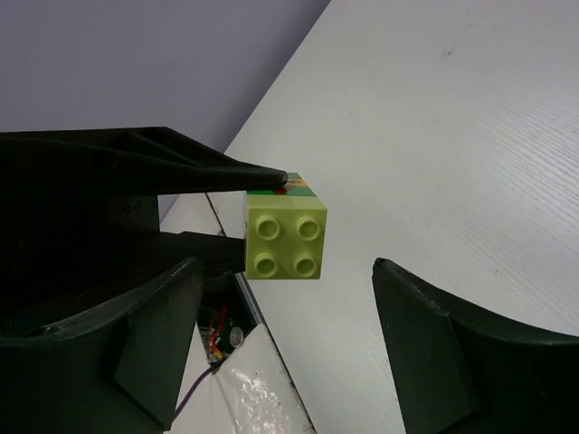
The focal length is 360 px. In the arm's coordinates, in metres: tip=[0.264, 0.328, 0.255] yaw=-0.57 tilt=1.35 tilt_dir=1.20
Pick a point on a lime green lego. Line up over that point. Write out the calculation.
Lime green lego: pixel (286, 219)
Where the gripper would land: (286, 265)
Error right in the image ≈ 0.012 m
Error up in the image ≈ 0.013 m
Image right, in the arm's axes = (cos(yaw), sin(yaw)) = (cos(-0.57), sin(-0.57)) = (0.842, -0.540)
Image up, in the arm's axes = (-sin(yaw), cos(yaw)) = (0.540, 0.842)
Move = error right * image right + error up * image up = 0.012 * (0.842, -0.540) + 0.013 * (0.540, 0.842) = (0.017, 0.004) m
Goal = tip + move = (0.264, 0.328) + (0.017, 0.004) = (0.281, 0.332) m
Length of the move = sqrt(0.017^2 + 0.004^2) = 0.017 m
Lined up already (within 0.02 m)? 0.017 < 0.02, so yes
